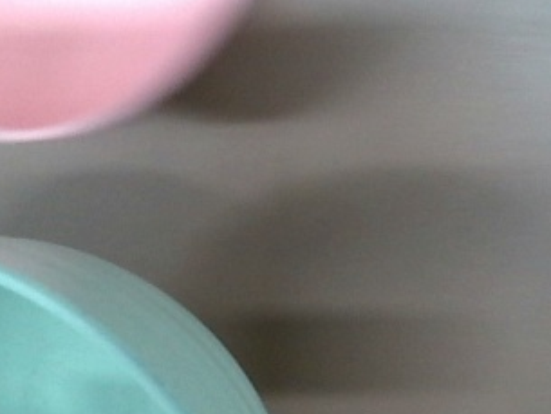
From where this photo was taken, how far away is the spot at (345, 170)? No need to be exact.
Roughly 23 cm
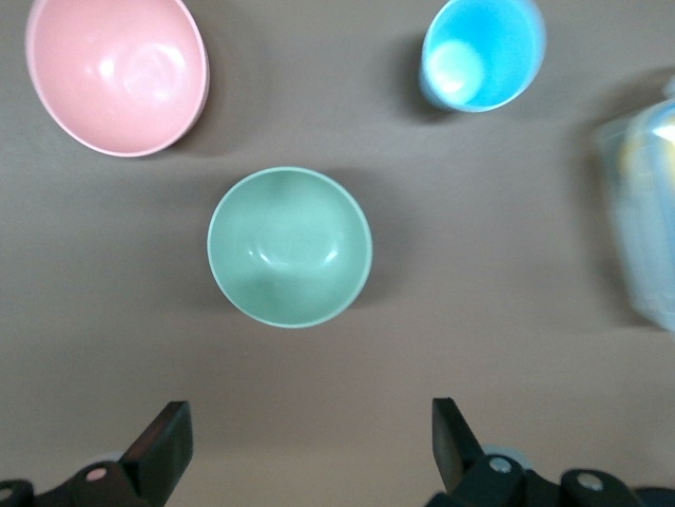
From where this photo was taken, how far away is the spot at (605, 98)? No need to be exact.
Roughly 35 cm
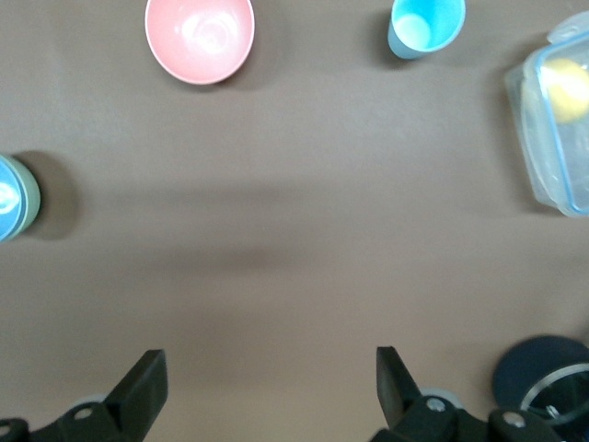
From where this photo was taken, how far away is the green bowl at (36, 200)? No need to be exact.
Roughly 51 cm
